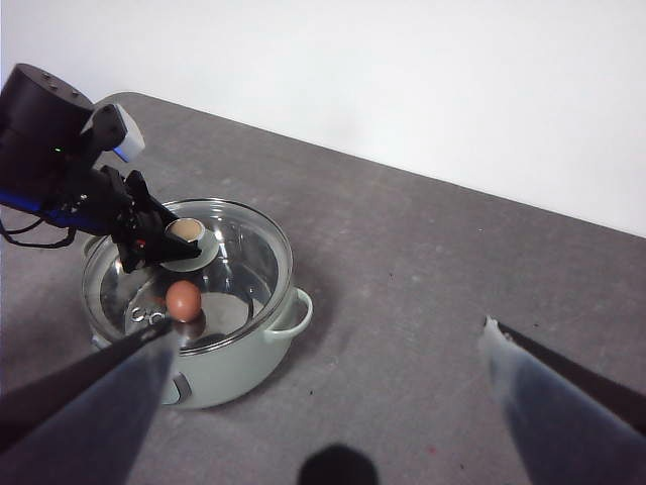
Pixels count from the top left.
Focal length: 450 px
the egg at column 183, row 295 real width: 4 centimeters
the lid distance from lens: 63 centimeters
the egg at column 183, row 295 depth value: 52 centimeters
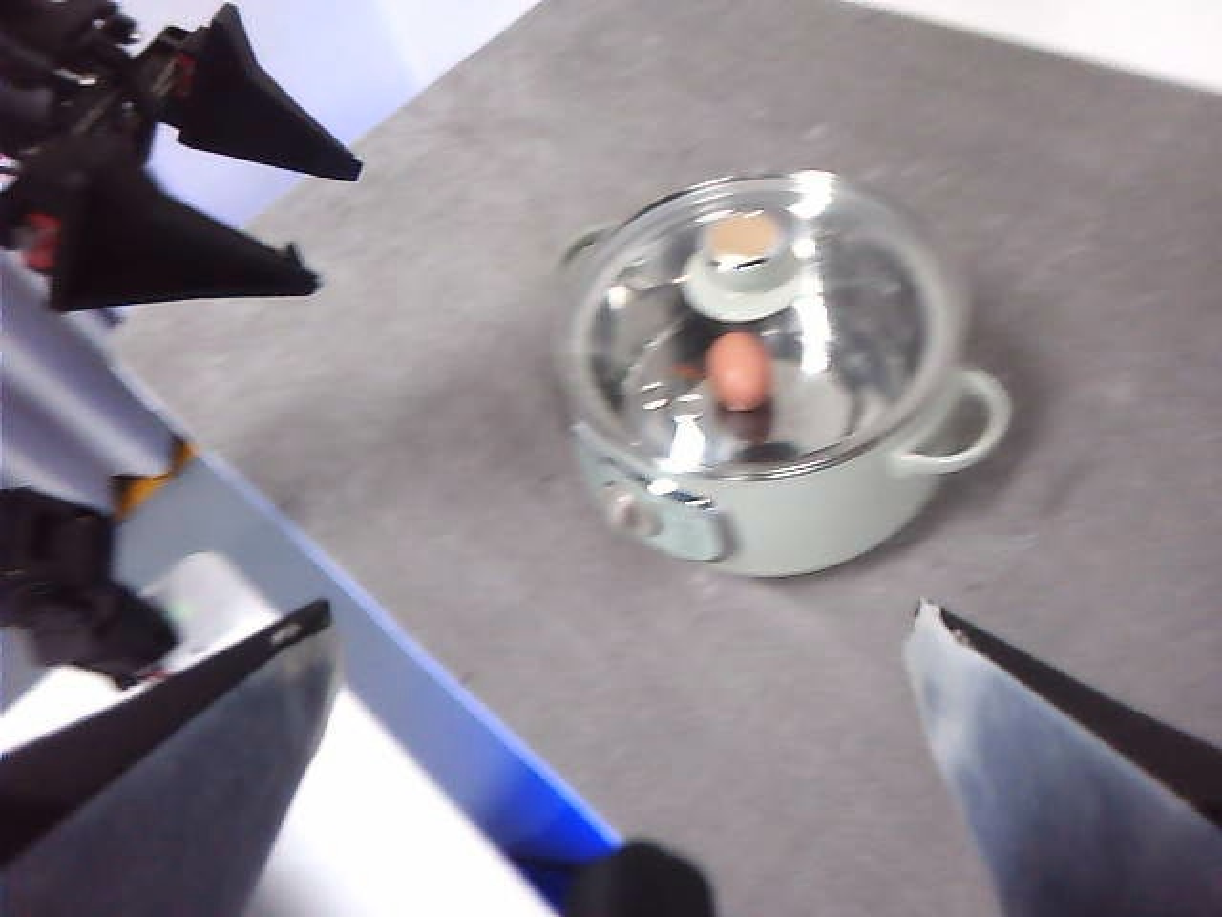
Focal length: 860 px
the lid real width: 23 centimeters
the egg distance from lens: 51 centimeters
the lid depth value: 57 centimeters
